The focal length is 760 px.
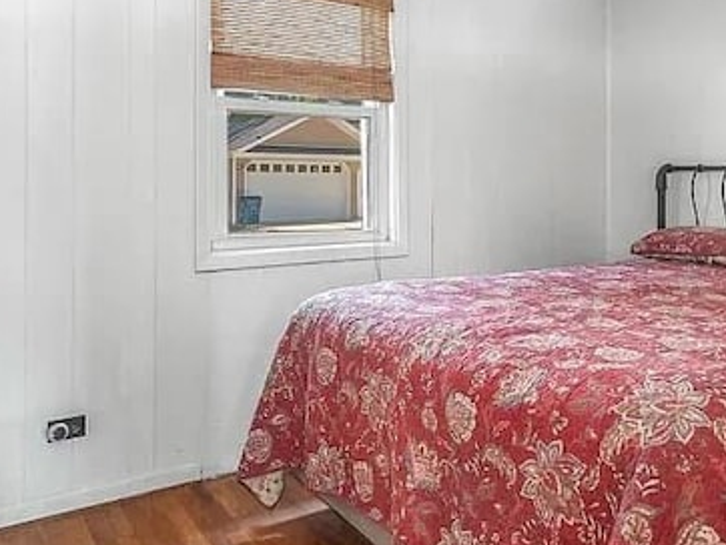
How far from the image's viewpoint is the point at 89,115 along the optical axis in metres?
2.70

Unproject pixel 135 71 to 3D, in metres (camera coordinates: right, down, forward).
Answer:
(-0.82, -0.73, 2.77)

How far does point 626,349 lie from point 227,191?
1867mm

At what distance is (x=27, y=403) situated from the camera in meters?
2.69

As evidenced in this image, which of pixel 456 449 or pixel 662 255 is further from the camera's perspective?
pixel 662 255

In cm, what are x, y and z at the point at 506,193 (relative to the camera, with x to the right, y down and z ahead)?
(73, -40, 377)

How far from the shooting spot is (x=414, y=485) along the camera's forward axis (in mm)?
1815

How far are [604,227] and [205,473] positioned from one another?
248 cm

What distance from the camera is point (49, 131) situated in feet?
8.67

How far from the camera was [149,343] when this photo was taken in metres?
2.90

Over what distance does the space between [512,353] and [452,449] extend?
0.82 feet

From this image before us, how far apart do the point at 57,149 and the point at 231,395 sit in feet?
3.71

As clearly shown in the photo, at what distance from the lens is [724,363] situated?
1477mm

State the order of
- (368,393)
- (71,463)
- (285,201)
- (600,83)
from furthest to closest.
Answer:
1. (600,83)
2. (285,201)
3. (71,463)
4. (368,393)

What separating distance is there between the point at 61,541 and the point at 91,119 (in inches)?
54.7

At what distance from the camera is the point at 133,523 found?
267 centimetres

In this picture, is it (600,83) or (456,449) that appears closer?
(456,449)

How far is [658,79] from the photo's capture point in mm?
3806

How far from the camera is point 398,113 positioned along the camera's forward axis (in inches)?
133

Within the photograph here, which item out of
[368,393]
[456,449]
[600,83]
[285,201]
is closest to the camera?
[456,449]

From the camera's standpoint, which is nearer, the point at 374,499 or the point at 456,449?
the point at 456,449

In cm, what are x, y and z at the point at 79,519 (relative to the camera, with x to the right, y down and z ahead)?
(-94, 82, 271)

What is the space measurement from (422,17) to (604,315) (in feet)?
6.21
